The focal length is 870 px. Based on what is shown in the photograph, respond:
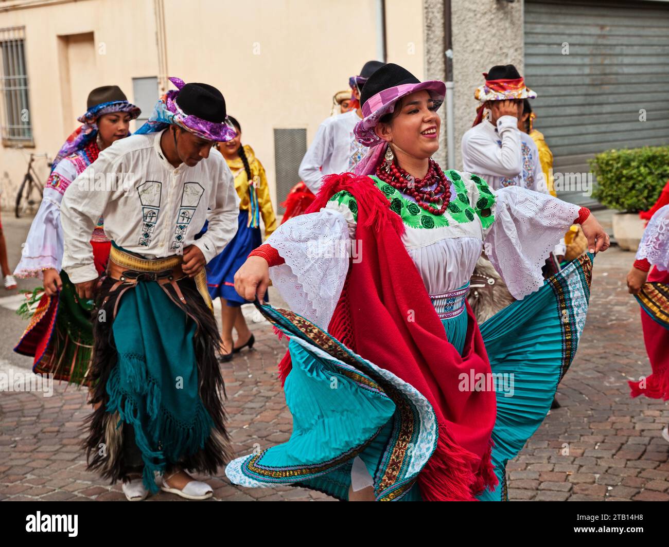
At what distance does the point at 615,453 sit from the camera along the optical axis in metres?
4.98

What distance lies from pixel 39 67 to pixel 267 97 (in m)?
6.13

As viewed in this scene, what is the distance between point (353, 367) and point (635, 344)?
193 inches

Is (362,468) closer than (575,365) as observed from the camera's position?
Yes

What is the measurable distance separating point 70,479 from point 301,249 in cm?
266

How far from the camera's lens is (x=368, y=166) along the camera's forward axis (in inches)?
138

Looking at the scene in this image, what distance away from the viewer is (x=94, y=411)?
187 inches

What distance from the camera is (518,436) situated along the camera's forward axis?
3.66 meters

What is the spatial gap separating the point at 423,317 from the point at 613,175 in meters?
8.86

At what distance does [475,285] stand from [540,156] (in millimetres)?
1822

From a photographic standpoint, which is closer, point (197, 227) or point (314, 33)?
point (197, 227)

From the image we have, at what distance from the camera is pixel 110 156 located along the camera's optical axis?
4.41 m

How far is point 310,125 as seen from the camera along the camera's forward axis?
39.1ft

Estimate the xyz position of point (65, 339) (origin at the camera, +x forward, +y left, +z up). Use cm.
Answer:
(536, 165, -40)

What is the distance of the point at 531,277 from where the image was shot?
146 inches

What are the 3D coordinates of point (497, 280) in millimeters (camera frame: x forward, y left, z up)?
(5254, -984, -42)

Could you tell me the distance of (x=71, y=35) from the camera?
1570 cm

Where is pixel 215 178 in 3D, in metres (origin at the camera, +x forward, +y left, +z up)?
(4.81, 0.65, 0.52)

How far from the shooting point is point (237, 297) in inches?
283

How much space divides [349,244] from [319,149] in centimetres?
400
